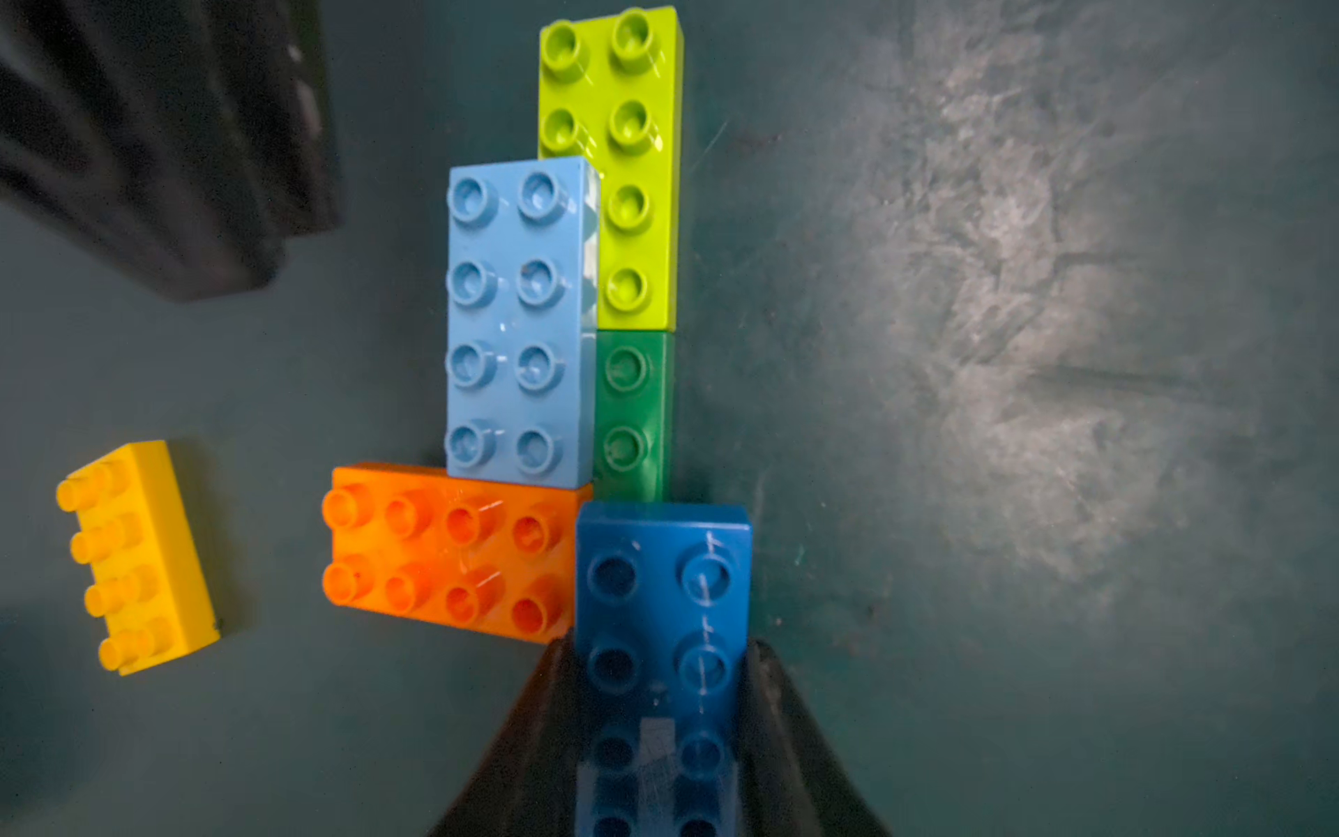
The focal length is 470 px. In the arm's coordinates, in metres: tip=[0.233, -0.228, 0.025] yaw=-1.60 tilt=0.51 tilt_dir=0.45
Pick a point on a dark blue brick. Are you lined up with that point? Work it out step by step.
Dark blue brick: at (663, 579)
Where the gripper would land: (666, 674)
Error right in the image ≈ 0.004 m
Error up in the image ≈ 0.025 m
Image right, in the arm's axes = (cos(yaw), sin(yaw)) = (cos(-1.60), sin(-1.60)) = (-0.029, -1.000)
Image up, in the arm's axes = (-sin(yaw), cos(yaw)) = (1.000, -0.029)
Move = error right * image right + error up * image up = 0.004 * (-0.029, -1.000) + 0.025 * (1.000, -0.029) = (0.025, -0.005) m
New position = tip + move = (0.233, -0.228) + (0.025, -0.005) = (0.258, -0.233) m
Distance to move = sqrt(0.025^2 + (-0.005)^2) = 0.025 m
Lined up (within 0.02 m)? 0.025 >= 0.02, so no
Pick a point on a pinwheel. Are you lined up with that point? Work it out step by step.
Pinwheel: at (519, 319)
Where the gripper would land: (666, 674)
Error right in the image ≈ -0.027 m
Error up in the image ≈ 0.067 m
Image right, in the arm's axes = (cos(yaw), sin(yaw)) = (cos(-1.60), sin(-1.60)) = (-0.029, -1.000)
Image up, in the arm's axes = (-sin(yaw), cos(yaw)) = (1.000, -0.029)
Move = error right * image right + error up * image up = -0.027 * (-0.029, -1.000) + 0.067 * (1.000, -0.029) = (0.068, 0.025) m
New position = tip + move = (0.233, -0.228) + (0.068, 0.025) = (0.301, -0.203) m
Distance to move = sqrt(0.068^2 + 0.025^2) = 0.072 m
Lined up (within 0.02 m)? 0.072 >= 0.02, so no
